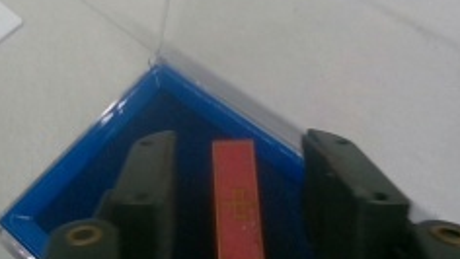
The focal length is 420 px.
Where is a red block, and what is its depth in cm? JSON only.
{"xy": [238, 211], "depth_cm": 9.2}
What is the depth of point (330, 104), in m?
0.17
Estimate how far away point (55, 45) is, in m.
0.19
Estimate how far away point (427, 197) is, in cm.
15.6
